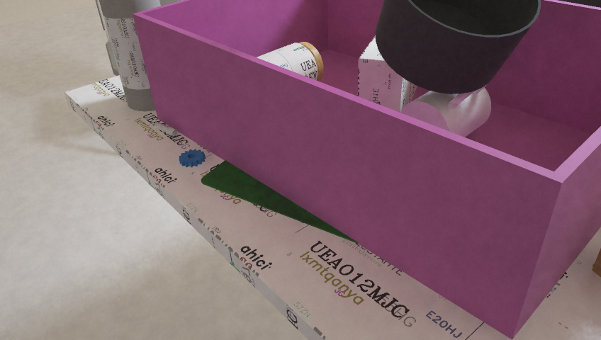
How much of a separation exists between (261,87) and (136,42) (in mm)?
313

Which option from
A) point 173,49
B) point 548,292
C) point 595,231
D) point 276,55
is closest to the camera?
point 548,292

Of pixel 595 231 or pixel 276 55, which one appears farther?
pixel 276 55

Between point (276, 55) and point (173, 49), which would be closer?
point (173, 49)

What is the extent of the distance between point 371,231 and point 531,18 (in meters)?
0.303

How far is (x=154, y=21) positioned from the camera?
664 mm

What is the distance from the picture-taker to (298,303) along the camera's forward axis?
1.550 feet

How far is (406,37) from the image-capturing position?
1.821 feet

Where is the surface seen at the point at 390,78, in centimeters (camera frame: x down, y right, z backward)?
(-12.7, 12.4, -68.0)

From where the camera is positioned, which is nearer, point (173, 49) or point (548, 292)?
point (548, 292)

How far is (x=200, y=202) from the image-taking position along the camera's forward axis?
60.9 centimetres

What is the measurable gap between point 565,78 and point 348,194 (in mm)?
395

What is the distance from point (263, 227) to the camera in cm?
56.6

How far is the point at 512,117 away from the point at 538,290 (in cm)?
38.0

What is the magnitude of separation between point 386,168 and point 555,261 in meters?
0.165

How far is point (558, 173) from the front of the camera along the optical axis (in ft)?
1.117

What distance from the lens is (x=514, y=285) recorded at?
1.313 feet

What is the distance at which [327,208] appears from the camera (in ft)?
1.807

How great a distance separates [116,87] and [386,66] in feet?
1.677

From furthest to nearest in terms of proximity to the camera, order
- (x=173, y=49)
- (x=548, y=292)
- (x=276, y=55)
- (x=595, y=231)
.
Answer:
(x=276, y=55) > (x=173, y=49) > (x=595, y=231) > (x=548, y=292)

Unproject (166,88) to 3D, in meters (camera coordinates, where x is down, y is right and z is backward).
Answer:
(-0.119, -0.198, -0.723)

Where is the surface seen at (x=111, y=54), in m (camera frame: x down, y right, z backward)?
(-0.527, -0.859, -2.234)

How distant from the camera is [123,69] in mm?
783
